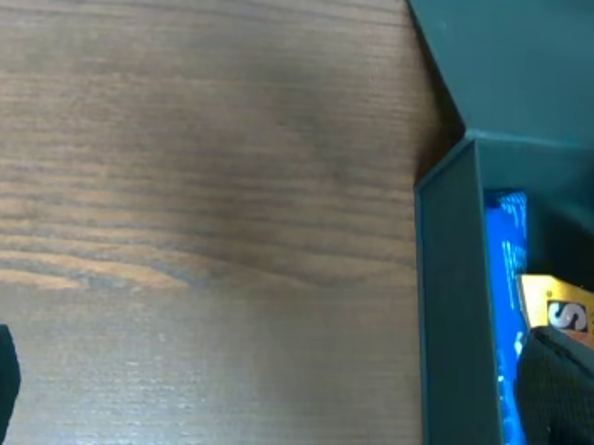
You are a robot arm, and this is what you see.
How far must you still advance to be level with the lid at (566, 74), in cm?
26.7
How far must the fingertips go to be at the yellow packet at (566, 308), in cm?
25.8
I need to line up with the lid at (566, 74). How far sideways, in cm?
19.4 to the right
